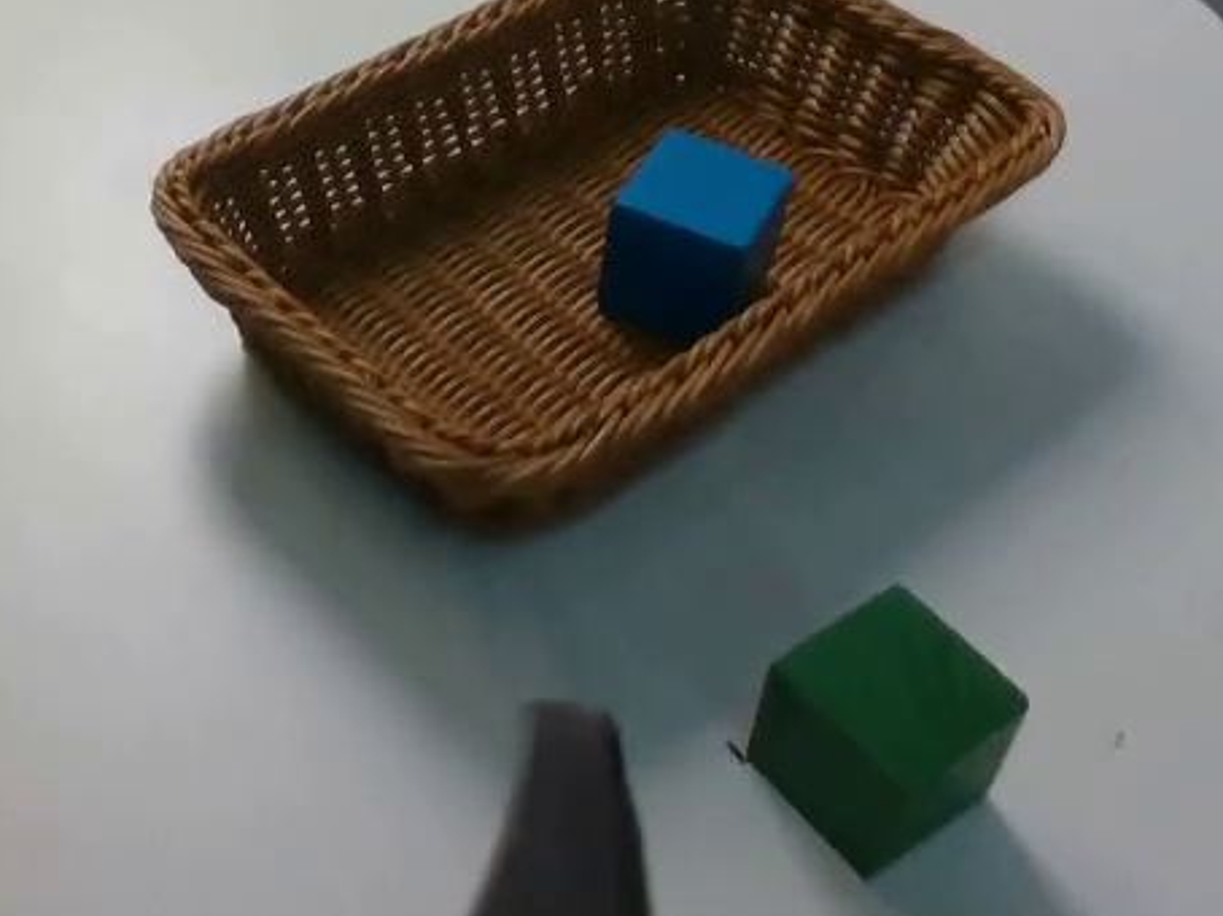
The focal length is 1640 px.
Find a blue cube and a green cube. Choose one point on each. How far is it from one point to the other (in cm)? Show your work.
Blue cube: pixel (693, 224), depth ≈ 55.4 cm
Green cube: pixel (884, 723), depth ≈ 43.4 cm
Difference in the image plane ≈ 14.6 cm
Depth difference = 55.4 - 43.4 = 12.0 cm
Distance = √(difference in the image plane² + depth difference²) = √(14.6² + 12.0²) = 18.9 cm
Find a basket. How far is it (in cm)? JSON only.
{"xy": [394, 230], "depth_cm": 63.4}
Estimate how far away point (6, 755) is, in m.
0.481
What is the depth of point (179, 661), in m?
0.505
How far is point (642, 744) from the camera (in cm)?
48.8
